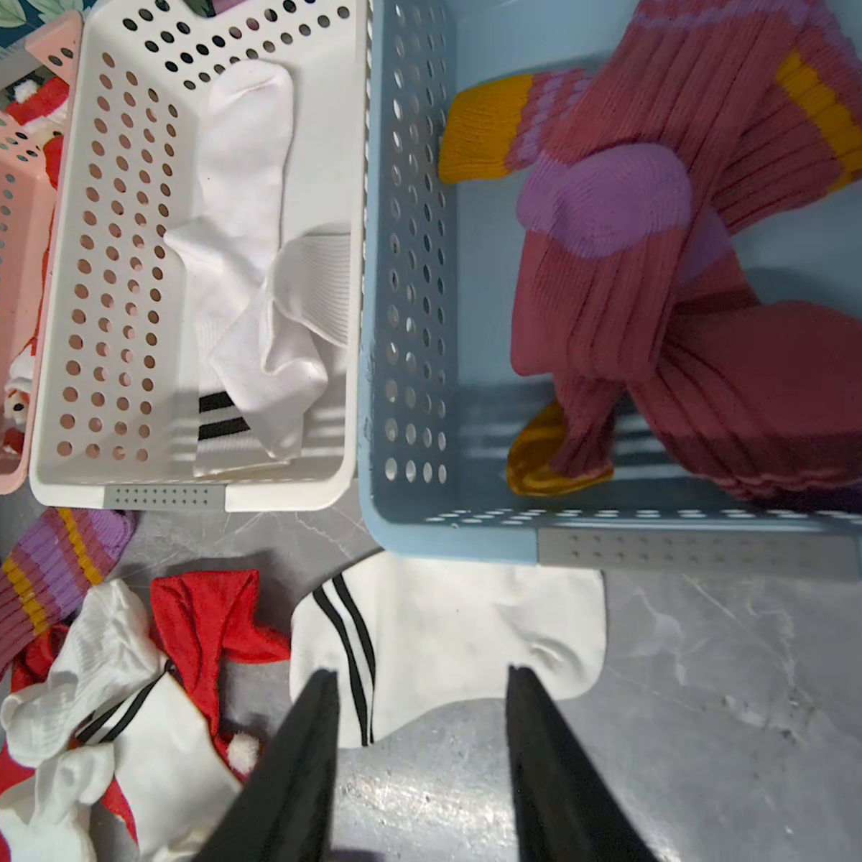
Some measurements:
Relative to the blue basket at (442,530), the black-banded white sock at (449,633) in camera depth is farther.
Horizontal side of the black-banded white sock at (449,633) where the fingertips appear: left
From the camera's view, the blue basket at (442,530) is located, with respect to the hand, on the right.
